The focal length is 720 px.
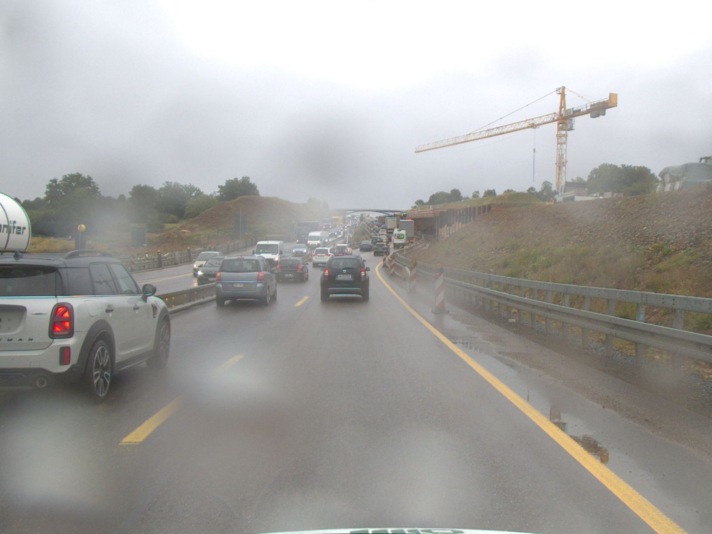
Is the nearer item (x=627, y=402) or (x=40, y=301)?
(x=40, y=301)

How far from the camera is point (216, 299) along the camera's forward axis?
2350cm

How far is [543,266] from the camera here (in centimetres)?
3117

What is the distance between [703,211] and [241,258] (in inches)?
685

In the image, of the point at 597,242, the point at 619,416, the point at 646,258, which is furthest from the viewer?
the point at 597,242

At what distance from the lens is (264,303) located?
23.6m

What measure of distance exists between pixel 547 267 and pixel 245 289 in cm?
1734

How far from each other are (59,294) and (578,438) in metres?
4.88

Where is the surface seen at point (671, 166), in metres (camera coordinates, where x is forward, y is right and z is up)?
(40.79, 18.08, 5.48)

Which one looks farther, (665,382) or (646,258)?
(646,258)

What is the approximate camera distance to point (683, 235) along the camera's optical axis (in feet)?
86.4

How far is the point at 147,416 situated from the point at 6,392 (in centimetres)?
126

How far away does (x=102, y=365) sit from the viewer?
24.1ft

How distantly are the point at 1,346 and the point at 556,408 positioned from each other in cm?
551

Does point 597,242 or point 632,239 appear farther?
point 597,242

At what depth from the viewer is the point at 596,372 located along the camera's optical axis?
10.4 metres

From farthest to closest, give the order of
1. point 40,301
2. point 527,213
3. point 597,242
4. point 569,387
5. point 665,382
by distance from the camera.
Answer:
point 527,213 > point 597,242 > point 665,382 > point 569,387 > point 40,301

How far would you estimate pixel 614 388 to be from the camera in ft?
29.8

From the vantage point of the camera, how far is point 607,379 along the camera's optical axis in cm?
982

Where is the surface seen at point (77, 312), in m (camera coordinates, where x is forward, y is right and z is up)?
(7.15, -2.75, -0.43)

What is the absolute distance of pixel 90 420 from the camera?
6.67m

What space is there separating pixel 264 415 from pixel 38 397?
2.11 metres

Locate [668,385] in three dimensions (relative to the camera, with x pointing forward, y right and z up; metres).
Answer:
(9.50, 4.17, -1.50)
